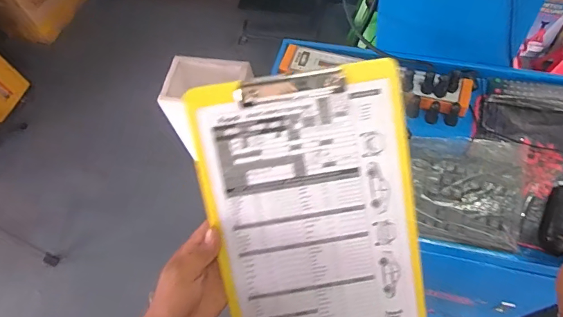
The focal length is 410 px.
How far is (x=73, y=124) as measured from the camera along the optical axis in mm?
2061

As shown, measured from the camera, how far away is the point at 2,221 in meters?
1.89

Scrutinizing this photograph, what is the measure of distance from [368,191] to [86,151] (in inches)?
71.93

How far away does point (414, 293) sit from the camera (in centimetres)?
48.7

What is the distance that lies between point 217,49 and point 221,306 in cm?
189.3

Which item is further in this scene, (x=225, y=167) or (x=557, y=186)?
(x=557, y=186)

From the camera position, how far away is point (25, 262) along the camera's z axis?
1.74 m

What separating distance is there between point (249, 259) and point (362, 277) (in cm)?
13.7

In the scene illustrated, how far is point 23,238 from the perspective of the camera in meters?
1.85

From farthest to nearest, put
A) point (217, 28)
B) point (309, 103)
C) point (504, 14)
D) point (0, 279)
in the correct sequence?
point (217, 28) → point (0, 279) → point (504, 14) → point (309, 103)

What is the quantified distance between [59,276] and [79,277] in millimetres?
72

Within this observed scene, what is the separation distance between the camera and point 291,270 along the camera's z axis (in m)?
0.49

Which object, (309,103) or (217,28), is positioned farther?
(217,28)

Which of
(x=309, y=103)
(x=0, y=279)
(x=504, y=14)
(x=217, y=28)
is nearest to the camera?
(x=309, y=103)

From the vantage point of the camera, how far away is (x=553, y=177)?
0.63 metres

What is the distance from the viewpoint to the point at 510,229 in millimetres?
609

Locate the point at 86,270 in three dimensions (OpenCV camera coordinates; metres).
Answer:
(-0.765, 0.449, 1.743)

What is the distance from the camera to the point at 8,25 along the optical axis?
2211mm

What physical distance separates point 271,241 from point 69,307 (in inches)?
60.42

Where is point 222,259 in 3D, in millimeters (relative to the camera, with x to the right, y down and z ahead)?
(-65, 117, 489)

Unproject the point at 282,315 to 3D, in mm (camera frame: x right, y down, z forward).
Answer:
(4, 191, 503)

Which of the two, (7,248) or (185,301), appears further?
(7,248)

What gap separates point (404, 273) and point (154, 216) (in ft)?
4.92
